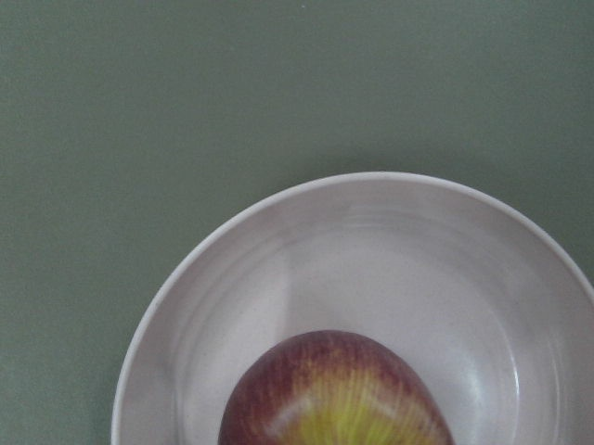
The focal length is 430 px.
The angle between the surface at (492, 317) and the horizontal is 12 deg.
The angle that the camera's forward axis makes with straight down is 3 deg.
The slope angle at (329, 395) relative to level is 35 deg.
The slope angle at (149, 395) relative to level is 49 deg.
